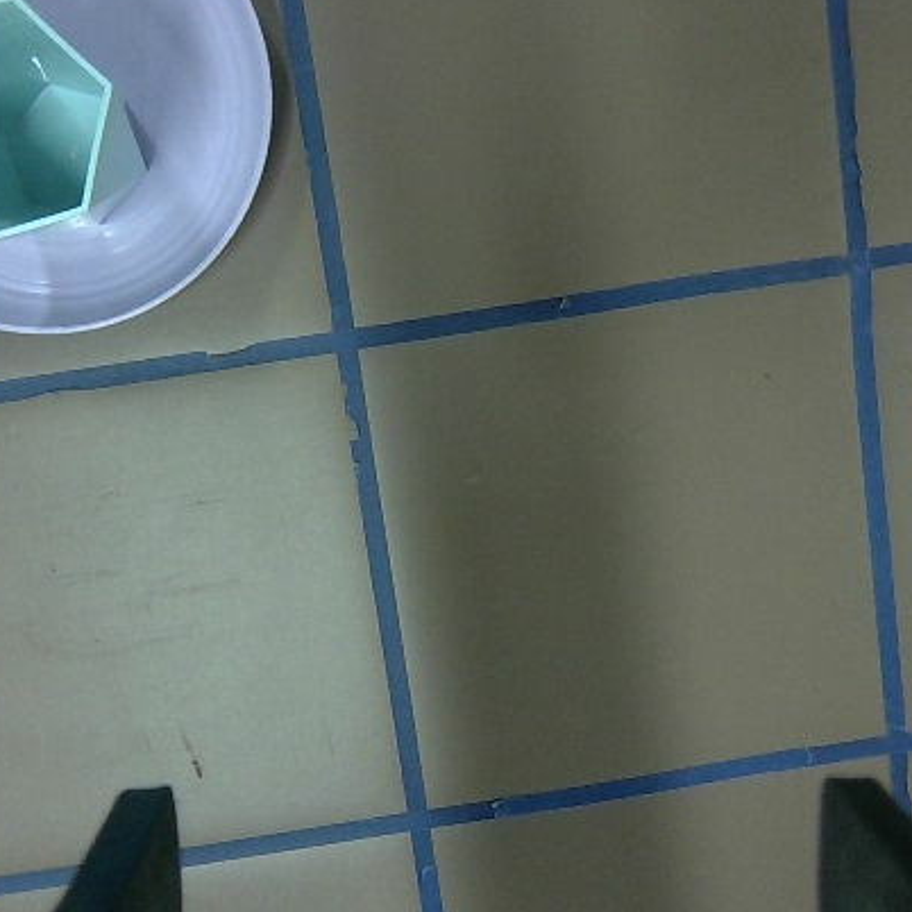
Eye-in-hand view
1. What's the left-right separation from the fingertips to the plate at pixel (178, 198) in metres?
0.119 m left.
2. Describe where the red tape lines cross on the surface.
The tape lines are blue, not red, and they cross at several points to form a grid.
3. In the approach direction, what's the distance between the fingertips and the plate at pixel (178, 198) in metres?
0.325 m.
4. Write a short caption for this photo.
Gripper above a taped grid
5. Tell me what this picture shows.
A tan surface marked with a grid of blue tape is seen from above, with a mint-green angular container on a pale round dish at the top left and dark gripper tips at the bottom corners.
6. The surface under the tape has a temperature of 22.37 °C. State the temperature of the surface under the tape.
The surface under the tape is at 22.37 °C.
